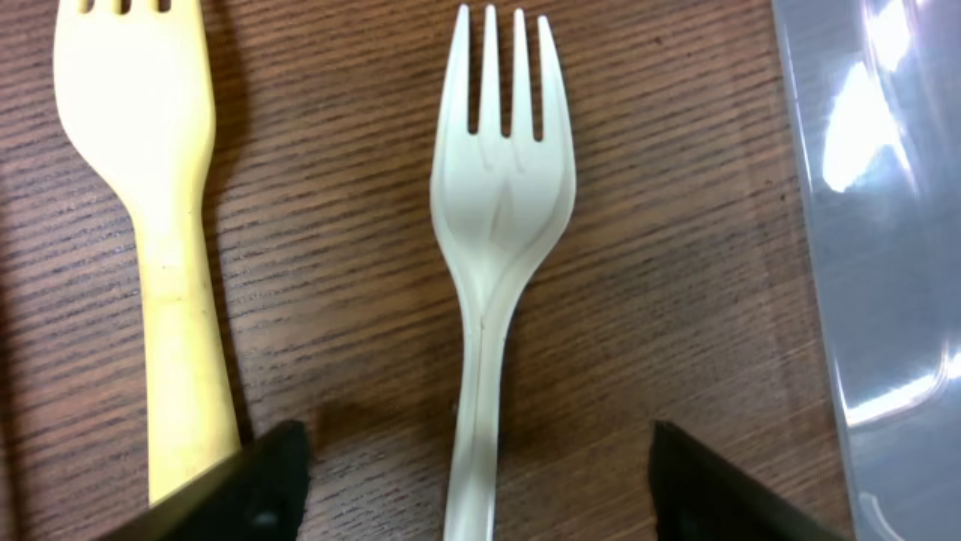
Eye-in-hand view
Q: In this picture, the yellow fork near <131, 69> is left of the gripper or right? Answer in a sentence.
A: Measured against the claw, the yellow fork near <131, 69> lies left.
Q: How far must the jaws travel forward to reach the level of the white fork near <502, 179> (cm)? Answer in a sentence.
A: Only counting the approach direction, the white fork near <502, 179> is forward of the fingertip plane by 2.5 cm.
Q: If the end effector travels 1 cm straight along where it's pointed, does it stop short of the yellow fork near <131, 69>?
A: yep
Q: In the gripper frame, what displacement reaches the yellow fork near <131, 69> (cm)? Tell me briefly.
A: It's 6.1 cm left, 6.7 cm up and 2.1 cm forward.
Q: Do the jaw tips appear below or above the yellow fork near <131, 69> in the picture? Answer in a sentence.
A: In the picture, the jaw tips are below the yellow fork near <131, 69>.
